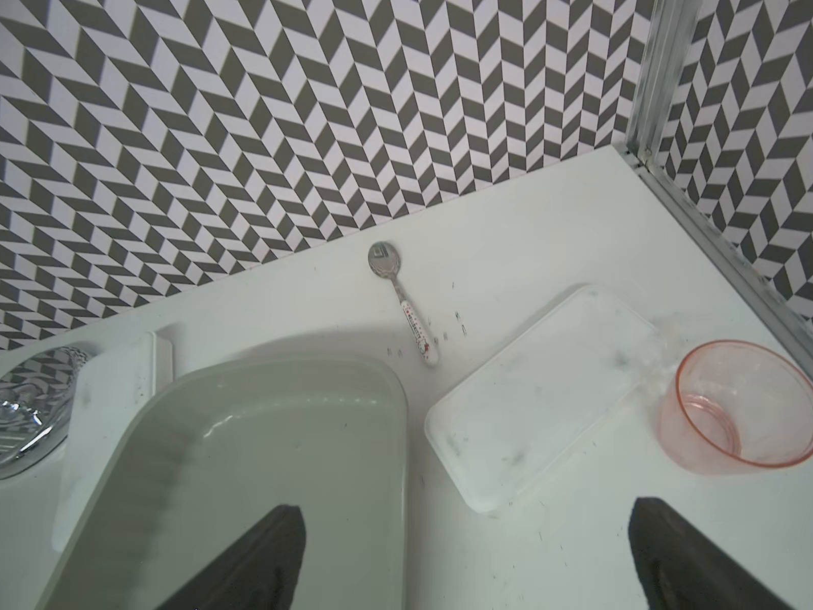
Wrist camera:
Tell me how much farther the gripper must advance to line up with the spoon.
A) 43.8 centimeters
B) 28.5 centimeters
B
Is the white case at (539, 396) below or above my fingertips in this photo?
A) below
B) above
B
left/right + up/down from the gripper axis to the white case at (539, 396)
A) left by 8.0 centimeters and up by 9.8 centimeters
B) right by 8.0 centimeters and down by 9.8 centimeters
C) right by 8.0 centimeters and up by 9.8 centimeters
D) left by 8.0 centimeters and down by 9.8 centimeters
B
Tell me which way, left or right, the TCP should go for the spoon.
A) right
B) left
B
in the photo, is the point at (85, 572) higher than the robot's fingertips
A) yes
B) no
B
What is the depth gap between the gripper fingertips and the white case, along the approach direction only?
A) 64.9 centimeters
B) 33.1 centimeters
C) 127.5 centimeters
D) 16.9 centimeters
D
